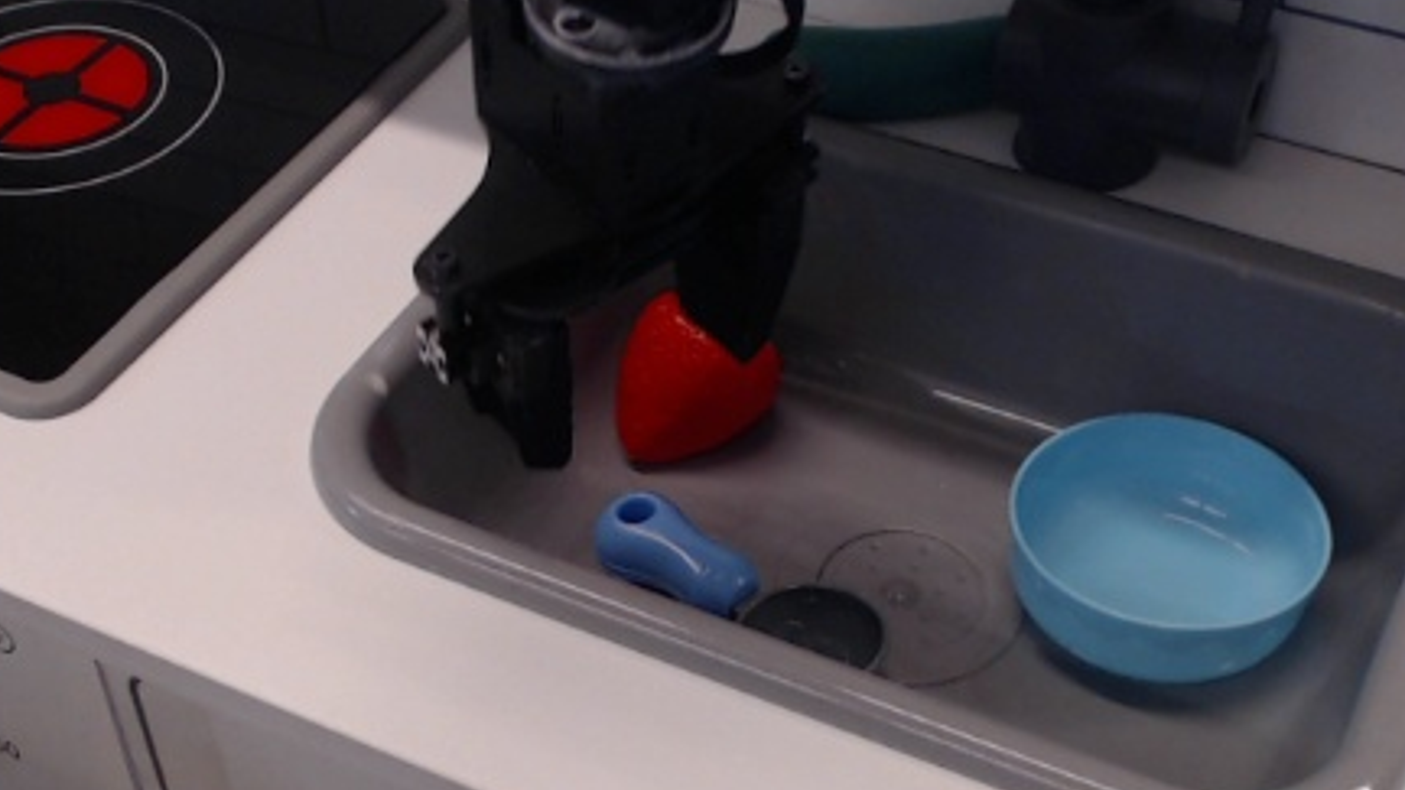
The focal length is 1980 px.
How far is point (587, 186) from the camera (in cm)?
39.2
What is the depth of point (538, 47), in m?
0.379
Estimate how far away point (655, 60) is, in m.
0.357
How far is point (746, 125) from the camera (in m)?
0.414
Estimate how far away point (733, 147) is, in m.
0.409
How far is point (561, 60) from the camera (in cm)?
36.3
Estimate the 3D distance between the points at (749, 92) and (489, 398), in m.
0.088
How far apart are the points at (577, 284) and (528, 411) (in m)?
0.028
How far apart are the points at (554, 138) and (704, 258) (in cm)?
7.0
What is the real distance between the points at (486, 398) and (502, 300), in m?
0.048
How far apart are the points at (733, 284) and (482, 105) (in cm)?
7.3
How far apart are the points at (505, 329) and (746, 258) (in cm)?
6.8
